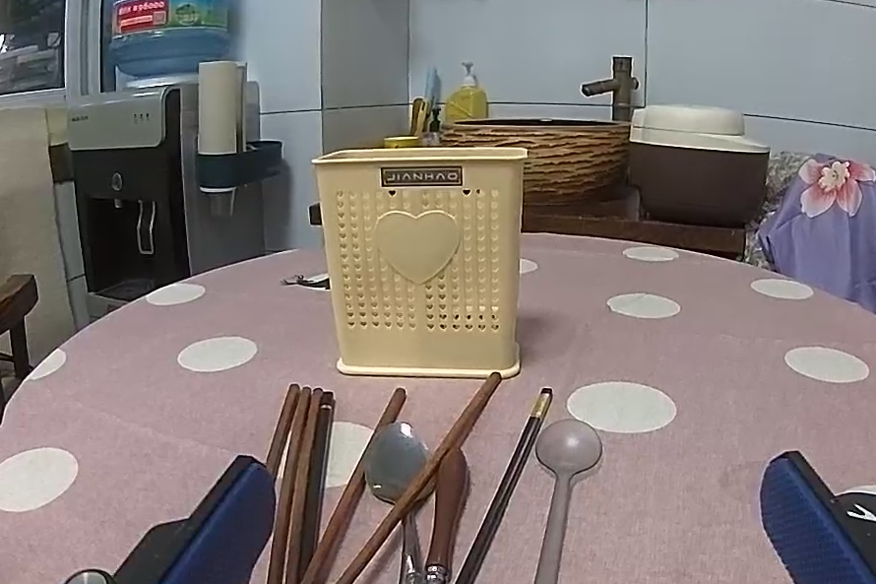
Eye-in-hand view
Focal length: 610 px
Q: Suppose the metal spoon at (400, 469) stays put and the translucent grey spoon at (565, 498) is blown toward it. Would the translucent grey spoon at (565, 498) drift to the right in the photo?
A: No.
Q: With left and right reversed by mistake, which of the metal spoon at (400, 469) or the translucent grey spoon at (565, 498) would be picked as 'the one on the right'?
A: The metal spoon.
